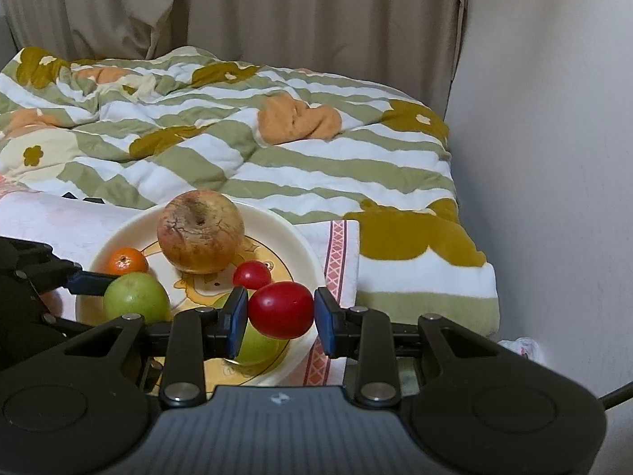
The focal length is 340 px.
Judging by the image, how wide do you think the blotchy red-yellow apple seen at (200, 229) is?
3 inches
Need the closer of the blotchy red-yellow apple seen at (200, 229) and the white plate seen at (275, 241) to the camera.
The blotchy red-yellow apple
